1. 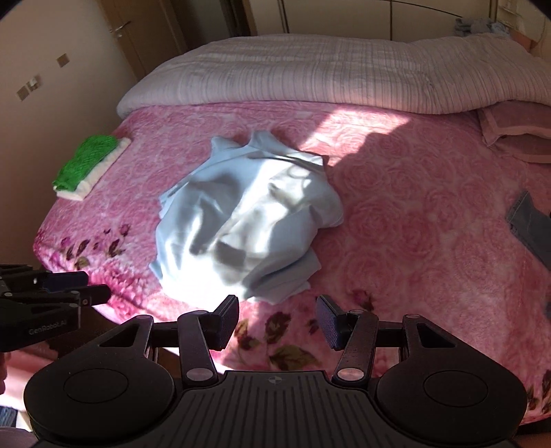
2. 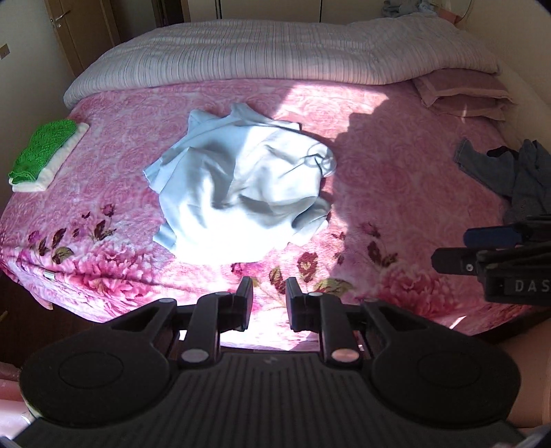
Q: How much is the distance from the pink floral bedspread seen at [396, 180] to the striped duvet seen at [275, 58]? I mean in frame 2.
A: Looks like 58.0 cm.
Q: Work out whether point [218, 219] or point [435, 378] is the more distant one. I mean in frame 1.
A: Point [218, 219] is further.
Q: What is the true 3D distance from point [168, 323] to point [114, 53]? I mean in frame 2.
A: 124.1 cm or so.
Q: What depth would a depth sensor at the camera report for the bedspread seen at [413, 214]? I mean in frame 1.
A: 50.3 cm or so.
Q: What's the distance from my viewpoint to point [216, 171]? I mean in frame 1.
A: That's 63.2 cm.
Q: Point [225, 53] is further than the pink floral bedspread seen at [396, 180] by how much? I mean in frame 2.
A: Looks like 17.3 cm.
